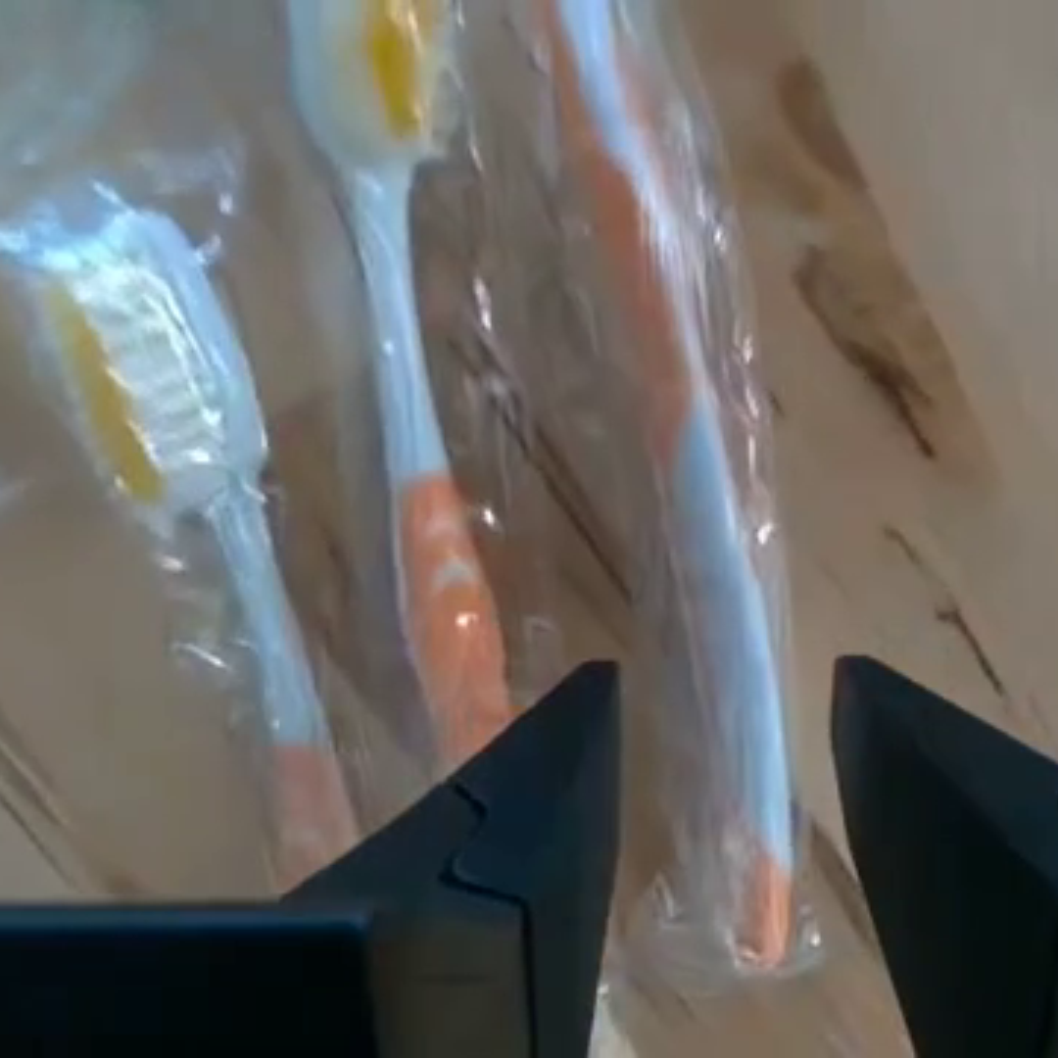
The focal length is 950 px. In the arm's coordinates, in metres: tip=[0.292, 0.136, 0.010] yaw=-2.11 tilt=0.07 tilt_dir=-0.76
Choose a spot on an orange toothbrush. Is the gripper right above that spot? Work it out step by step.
Orange toothbrush: at (677, 530)
Spot straight below the gripper: (732, 641)
Offset right in the picture ≈ -0.007 m
Offset up in the picture ≈ 0.014 m
Picture right, in the arm's axes = (cos(yaw), sin(yaw)) = (cos(-2.11), sin(-2.11)) = (-0.513, -0.858)
Picture up, in the arm's axes = (-sin(yaw), cos(yaw)) = (0.858, -0.513)
Move = offset right · picture right + offset up · picture up = -0.007 · (-0.513, -0.858) + 0.014 · (0.858, -0.513) = (0.016, -0.001) m
Target = tip + move = (0.292, 0.136) + (0.016, -0.001) = (0.308, 0.135) m
Distance to move = √(0.016² + (-0.001)²) = 0.016 m
Lined up (within 0.02 m)? 0.016 < 0.02, so yes
